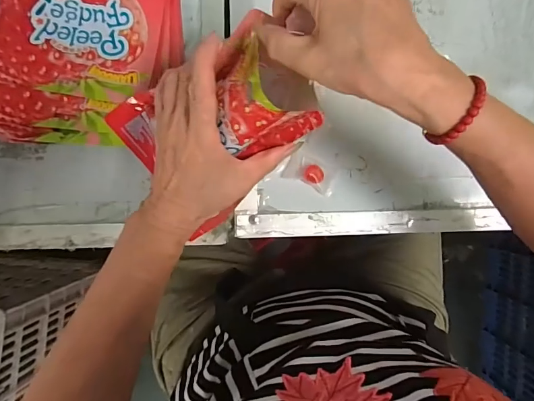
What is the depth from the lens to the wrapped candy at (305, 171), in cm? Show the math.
Edge pixels: (288, 162), (333, 182)
True size across the view ≈ 5.3 cm
Size in the image = √((333 − 288)² + (182 − 162)²) = 49 px
Focal length ≈ 380 px
Distance = focal length × true size ÷ size in the image = 380 × 5.3 ÷ 49 = 41.1 cm
